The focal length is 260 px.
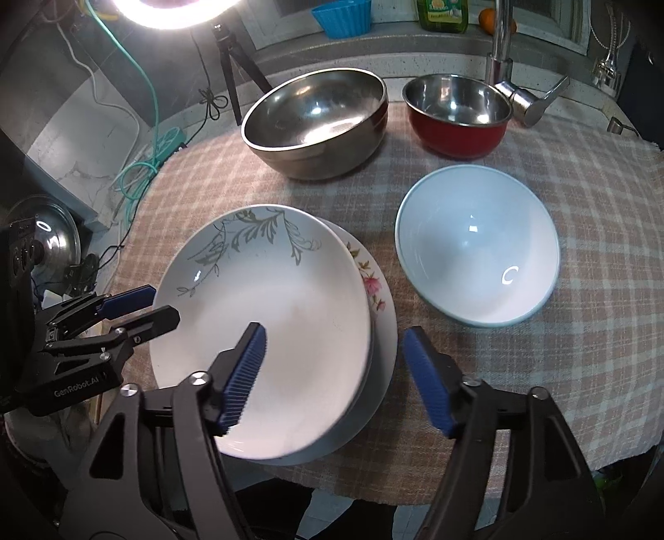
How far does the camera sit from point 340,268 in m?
0.162

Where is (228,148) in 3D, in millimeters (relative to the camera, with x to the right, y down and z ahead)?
(-157, -172, 335)

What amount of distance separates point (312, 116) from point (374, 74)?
0.085m

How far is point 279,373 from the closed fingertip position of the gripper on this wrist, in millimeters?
72

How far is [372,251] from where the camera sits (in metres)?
0.206

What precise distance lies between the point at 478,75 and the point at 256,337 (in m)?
0.512

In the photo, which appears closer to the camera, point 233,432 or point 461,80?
point 233,432

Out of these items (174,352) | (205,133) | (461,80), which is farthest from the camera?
(205,133)

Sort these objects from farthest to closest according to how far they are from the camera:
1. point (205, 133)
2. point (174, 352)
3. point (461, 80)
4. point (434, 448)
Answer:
point (205, 133)
point (461, 80)
point (174, 352)
point (434, 448)

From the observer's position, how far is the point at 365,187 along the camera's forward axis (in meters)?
0.232

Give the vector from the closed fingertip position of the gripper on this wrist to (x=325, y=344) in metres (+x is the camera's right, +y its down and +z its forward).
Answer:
(-0.006, 0.019, 0.036)

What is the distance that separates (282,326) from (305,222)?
0.078 m

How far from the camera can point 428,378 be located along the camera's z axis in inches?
3.33

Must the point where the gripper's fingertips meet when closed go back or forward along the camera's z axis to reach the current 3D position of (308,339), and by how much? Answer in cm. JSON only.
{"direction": "forward", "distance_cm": 4.4}

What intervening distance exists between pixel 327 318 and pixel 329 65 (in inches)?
17.14

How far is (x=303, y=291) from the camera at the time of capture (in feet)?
0.600

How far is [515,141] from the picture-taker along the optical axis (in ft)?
0.697

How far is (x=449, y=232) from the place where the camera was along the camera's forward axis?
16.6cm

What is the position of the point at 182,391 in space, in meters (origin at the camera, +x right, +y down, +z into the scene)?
(-0.048, 0.041, 0.064)

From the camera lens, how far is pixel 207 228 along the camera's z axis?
19.3cm

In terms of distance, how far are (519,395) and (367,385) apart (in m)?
0.093

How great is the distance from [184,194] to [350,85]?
26.9 cm

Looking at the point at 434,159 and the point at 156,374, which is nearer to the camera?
the point at 156,374

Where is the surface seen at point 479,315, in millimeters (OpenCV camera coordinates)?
(78, 28, 118)

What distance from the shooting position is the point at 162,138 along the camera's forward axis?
475 mm

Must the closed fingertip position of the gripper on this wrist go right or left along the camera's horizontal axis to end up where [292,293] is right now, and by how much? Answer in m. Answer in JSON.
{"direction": "left", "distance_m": 0.031}

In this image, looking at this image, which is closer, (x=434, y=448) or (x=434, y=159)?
(x=434, y=448)
